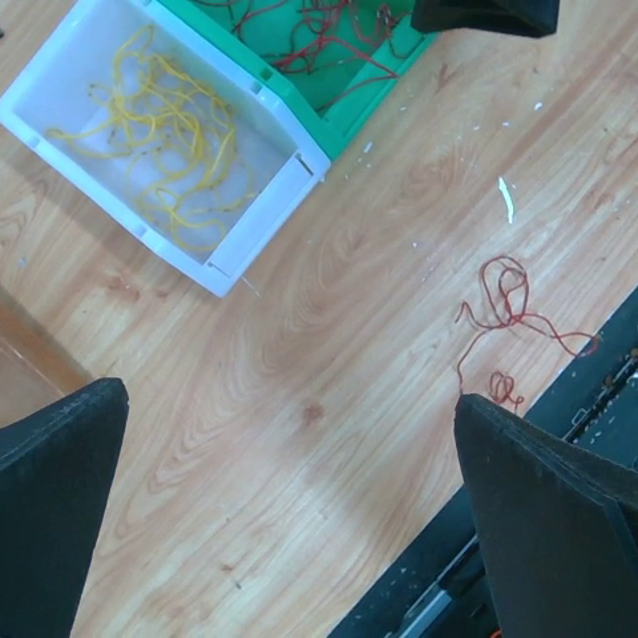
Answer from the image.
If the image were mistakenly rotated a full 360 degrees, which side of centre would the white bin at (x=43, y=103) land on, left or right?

left

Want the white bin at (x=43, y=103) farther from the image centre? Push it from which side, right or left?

right

